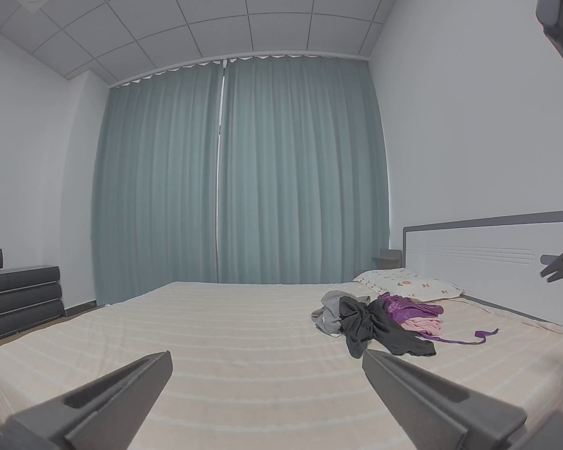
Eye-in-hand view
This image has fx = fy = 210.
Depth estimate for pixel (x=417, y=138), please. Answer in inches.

57.5 in

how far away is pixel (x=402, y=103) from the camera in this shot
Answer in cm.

160.8 cm

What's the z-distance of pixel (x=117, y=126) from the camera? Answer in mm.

2024 mm

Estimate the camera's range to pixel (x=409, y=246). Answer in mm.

1540 mm

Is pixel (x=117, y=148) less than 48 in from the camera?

no

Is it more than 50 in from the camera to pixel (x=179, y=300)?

no

